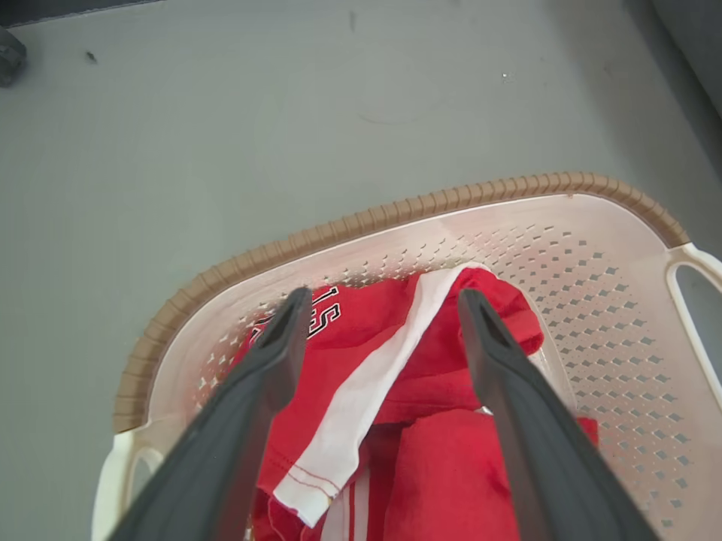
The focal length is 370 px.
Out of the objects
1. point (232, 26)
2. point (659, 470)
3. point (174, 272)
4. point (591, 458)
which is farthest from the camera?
point (232, 26)

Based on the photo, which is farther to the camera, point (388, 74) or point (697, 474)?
point (388, 74)

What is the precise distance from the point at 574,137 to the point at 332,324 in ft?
1.161

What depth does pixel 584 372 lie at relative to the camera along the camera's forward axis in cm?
28.1

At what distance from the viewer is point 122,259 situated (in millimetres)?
327

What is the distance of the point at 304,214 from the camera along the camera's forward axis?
1.145 ft

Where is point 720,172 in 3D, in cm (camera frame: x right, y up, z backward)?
(43.3, 12.0, -39.9)

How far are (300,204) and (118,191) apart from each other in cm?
16.4

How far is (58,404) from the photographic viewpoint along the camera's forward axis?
293 millimetres

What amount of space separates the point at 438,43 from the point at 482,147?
133 millimetres

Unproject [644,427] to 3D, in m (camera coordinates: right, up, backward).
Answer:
(0.200, -0.110, -0.232)

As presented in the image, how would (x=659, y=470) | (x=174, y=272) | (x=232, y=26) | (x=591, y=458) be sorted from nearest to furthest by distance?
(x=591, y=458) → (x=659, y=470) → (x=174, y=272) → (x=232, y=26)

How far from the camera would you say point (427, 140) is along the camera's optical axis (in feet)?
1.240

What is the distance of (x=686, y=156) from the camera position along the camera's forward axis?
15.79 inches

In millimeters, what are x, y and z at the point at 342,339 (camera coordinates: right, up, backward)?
(-11, -45, -234)

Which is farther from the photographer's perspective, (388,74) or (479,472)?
(388,74)

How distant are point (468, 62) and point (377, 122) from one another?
13.4cm

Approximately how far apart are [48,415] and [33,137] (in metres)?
0.253

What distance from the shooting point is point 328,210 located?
0.352m

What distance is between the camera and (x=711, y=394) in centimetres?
19.1

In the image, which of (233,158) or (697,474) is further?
(233,158)

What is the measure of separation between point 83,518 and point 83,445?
5.4cm

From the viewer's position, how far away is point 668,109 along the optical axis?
41.5cm
